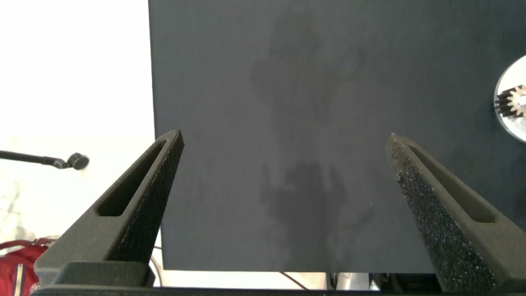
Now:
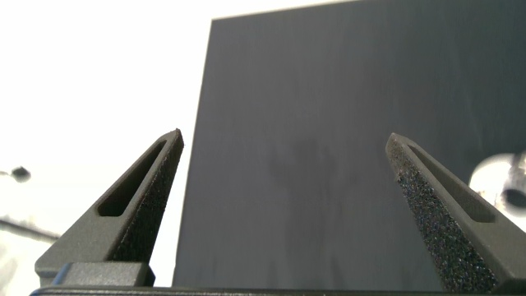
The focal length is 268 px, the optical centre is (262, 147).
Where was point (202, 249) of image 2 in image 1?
[185, 176]
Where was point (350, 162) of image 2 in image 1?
[353, 61]
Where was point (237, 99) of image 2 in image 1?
out of view
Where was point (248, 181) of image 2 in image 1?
[227, 94]
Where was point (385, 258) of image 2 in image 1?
[388, 173]
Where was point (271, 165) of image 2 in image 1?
[254, 72]
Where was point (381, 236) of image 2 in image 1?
[385, 149]
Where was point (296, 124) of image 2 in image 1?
[282, 12]
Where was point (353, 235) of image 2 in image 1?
[353, 150]
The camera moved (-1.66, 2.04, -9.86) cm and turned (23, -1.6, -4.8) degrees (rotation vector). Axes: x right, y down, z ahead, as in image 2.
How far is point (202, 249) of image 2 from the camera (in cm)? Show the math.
In image 1: (185, 176)
Lens distortion: small
Corrected for the turn = (185, 176) rotated by (-23, 1.6, 4.8) degrees = (176, 288)
Parallax in y = 288 - 249 = 39 px
Pixels from centre = 288 - 147 = 141 px
Depth = (focal length * move down - pixels from centre * move ahead) / parallax = (268 * 2.04 - 141 * (-9.86)) / 39 = (546.72 - (-1390.26)) / 39 = 1936.98 / 39 = 49.7 cm
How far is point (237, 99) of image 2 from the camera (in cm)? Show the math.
In image 1: out of view, so can't triangulate
Estimated depth ≈ 63.0 cm
